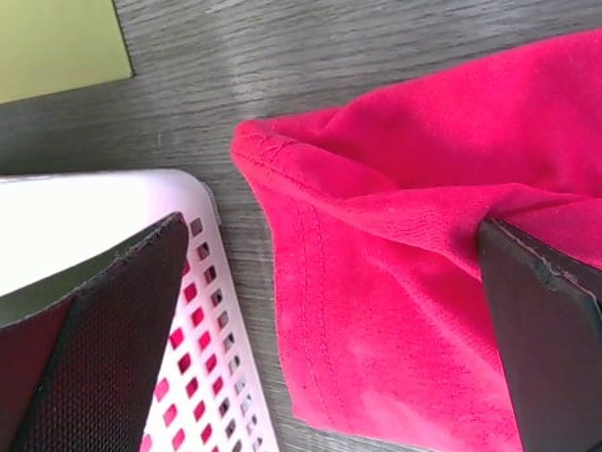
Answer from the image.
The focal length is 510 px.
the white basket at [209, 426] distance from fingertips - 10.6 cm
